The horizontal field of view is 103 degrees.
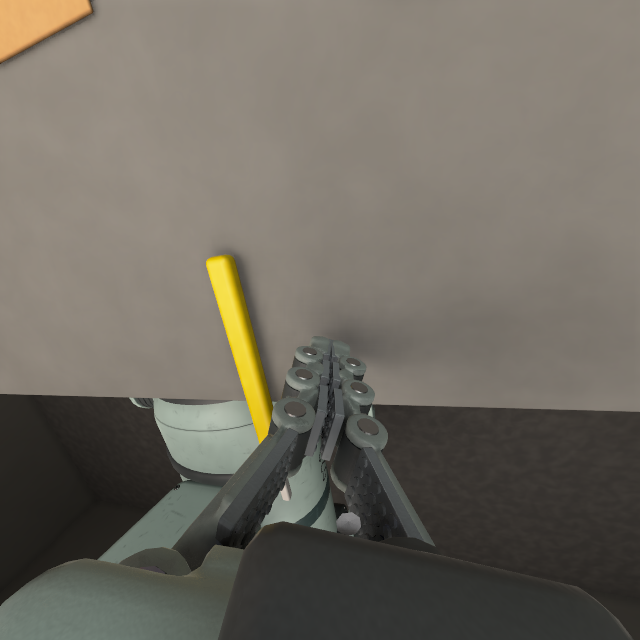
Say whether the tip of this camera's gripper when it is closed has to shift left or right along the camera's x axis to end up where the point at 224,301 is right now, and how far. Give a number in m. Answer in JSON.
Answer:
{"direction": "left", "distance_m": 0.068}

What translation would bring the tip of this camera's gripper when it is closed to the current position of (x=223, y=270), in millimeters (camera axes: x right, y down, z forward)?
(-66, -59, 16)

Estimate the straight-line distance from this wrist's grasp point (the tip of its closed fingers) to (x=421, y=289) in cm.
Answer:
7.3

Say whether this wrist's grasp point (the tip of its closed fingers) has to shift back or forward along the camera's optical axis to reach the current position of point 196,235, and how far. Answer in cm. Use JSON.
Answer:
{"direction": "forward", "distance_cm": 2.7}

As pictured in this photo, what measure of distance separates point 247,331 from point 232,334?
1.1 centimetres

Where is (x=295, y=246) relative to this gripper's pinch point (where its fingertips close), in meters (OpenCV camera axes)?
(-0.019, -0.074, 0.014)

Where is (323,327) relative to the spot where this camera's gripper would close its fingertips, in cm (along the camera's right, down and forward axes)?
(-0.1, -2.2, 2.9)

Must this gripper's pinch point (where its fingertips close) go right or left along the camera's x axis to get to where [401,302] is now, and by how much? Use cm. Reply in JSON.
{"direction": "right", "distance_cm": 4.7}

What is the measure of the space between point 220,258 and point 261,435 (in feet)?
0.471

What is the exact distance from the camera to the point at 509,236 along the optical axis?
132 mm

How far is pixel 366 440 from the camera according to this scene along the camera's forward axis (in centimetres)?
8.2

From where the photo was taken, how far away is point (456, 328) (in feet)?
0.510

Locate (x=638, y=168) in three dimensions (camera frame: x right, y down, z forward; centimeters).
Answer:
(14.1, -6.7, 11.2)

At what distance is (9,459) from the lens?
5.208ft

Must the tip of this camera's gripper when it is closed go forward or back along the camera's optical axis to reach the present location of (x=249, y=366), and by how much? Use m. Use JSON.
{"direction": "forward", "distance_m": 0.039}

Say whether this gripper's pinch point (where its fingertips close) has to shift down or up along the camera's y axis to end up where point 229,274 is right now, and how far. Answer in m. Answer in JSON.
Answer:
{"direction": "up", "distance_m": 0.057}

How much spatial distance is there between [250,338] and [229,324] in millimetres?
18

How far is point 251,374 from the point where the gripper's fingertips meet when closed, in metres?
0.070

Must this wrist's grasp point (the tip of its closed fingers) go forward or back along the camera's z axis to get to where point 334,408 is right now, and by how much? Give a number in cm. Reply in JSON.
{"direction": "back", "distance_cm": 5.1}

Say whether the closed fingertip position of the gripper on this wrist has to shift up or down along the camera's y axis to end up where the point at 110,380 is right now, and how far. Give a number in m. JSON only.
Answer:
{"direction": "down", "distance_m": 0.033}
